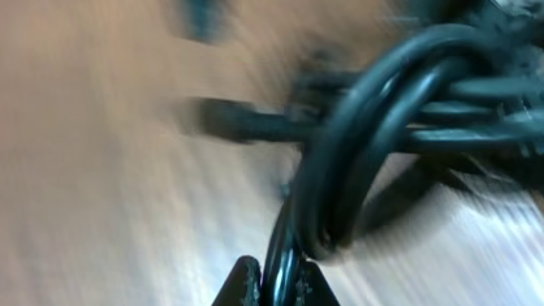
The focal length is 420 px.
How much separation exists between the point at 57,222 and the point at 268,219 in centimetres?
21.7

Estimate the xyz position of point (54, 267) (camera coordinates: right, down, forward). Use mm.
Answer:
(-213, 112, 426)

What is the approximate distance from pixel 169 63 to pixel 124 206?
0.171m

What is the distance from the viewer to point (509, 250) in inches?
14.93

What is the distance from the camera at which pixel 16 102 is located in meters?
0.501

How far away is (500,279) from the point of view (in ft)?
1.222

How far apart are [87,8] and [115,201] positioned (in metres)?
0.264

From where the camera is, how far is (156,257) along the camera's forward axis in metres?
0.417

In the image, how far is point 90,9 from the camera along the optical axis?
1.763 ft

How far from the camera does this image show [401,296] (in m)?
0.378

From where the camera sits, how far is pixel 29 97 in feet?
1.645

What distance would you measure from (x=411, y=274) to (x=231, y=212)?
7.01 inches

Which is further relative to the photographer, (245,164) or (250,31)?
(250,31)

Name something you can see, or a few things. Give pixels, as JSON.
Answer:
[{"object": "cables", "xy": [441, 102]}]

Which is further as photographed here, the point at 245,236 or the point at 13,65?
the point at 13,65

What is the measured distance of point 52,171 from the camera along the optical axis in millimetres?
463

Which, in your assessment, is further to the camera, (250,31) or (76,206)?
(250,31)

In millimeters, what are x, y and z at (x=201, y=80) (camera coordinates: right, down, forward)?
(-80, -83, 480)
